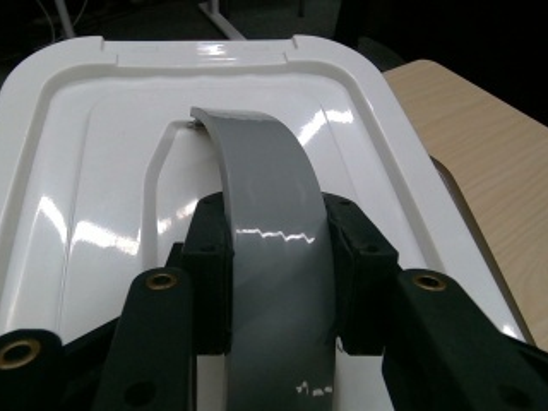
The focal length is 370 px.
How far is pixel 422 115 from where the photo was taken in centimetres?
54.0

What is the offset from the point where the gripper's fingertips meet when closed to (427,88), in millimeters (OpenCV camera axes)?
(232, -187, 472)

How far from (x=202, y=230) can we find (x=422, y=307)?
0.161ft

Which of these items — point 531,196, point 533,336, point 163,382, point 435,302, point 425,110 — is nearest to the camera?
point 163,382

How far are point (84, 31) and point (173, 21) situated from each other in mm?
458

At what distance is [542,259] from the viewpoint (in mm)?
402

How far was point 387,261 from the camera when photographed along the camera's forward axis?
80 millimetres

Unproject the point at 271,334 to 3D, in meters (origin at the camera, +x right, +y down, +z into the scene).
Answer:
(-0.001, 0.029, 0.084)

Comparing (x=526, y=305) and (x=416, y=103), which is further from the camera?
(x=416, y=103)

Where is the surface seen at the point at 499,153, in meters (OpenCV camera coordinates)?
(0.290, -0.068, 0.504)

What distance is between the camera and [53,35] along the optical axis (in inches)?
67.97

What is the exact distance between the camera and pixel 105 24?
1.868 metres

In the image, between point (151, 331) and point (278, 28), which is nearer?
point (151, 331)

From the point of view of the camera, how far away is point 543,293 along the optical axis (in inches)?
14.77

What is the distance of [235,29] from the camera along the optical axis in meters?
1.835

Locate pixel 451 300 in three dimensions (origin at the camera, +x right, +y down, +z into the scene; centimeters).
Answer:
(3.2, 1.7, 7.1)

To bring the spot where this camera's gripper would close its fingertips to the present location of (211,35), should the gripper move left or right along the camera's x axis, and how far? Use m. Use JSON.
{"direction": "left", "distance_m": 0.321}

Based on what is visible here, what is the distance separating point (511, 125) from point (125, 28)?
190.3cm

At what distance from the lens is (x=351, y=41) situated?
160.6 centimetres

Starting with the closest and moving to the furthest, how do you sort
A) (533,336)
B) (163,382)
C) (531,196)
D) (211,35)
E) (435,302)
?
(163,382), (435,302), (533,336), (531,196), (211,35)

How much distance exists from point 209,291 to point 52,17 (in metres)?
2.294

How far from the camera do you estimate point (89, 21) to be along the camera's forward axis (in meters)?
1.878

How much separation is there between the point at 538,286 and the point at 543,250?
0.050m

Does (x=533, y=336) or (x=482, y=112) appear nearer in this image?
(x=533, y=336)

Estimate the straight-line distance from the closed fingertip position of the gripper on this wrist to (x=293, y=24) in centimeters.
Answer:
211.7

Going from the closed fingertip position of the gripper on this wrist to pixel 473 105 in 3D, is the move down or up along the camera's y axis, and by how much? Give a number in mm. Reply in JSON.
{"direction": "up", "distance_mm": 155}
